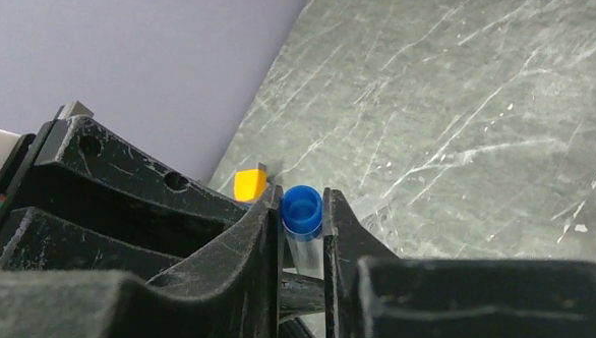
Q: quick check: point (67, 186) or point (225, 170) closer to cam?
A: Point (67, 186).
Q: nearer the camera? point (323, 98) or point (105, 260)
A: Point (105, 260).
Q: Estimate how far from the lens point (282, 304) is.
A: About 17.5 cm.
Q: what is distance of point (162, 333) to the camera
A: About 4.6 cm.
